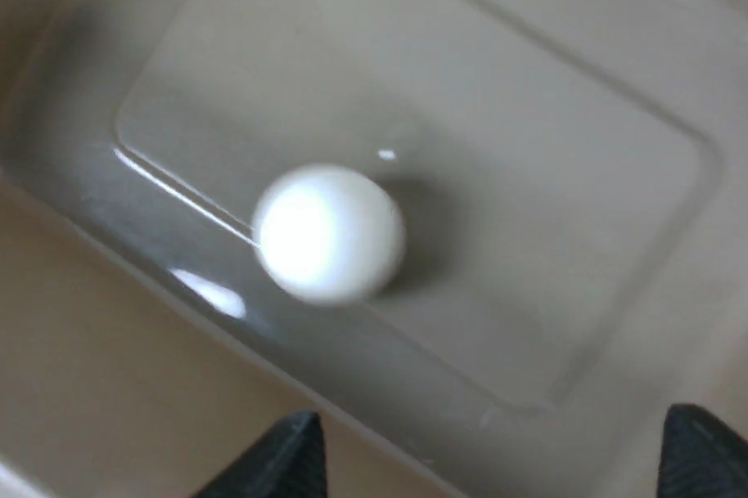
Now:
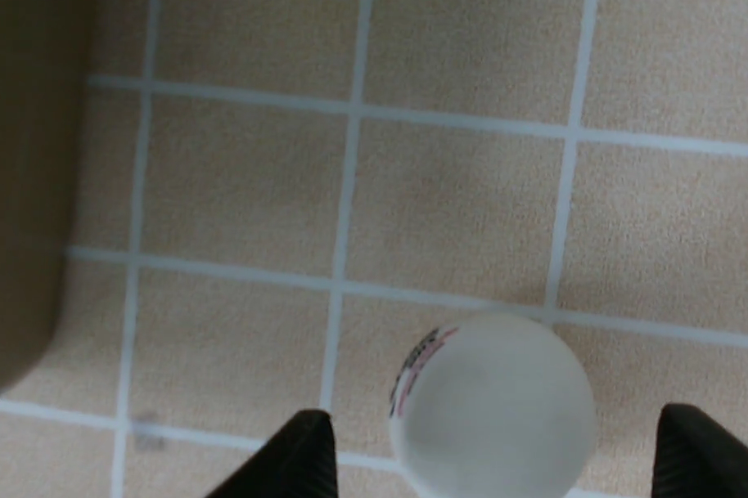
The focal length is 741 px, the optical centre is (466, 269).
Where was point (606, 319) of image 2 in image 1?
out of view
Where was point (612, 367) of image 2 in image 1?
out of view
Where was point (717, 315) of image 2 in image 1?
out of view
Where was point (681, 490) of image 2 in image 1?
on the gripper
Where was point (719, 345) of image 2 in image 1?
out of view
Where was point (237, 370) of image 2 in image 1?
out of view
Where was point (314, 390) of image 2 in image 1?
out of view
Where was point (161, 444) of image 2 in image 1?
out of view
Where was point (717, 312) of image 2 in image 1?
out of view
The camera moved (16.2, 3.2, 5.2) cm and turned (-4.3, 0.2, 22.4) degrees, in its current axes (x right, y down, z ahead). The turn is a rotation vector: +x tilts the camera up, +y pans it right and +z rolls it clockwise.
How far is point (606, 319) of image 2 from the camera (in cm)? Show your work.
Same point in image 1: out of view, so can't triangulate
Depth by eye ≈ 15.9 cm
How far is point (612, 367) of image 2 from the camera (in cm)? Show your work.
Same point in image 1: out of view, so can't triangulate
Depth by eye ≈ 16.0 cm
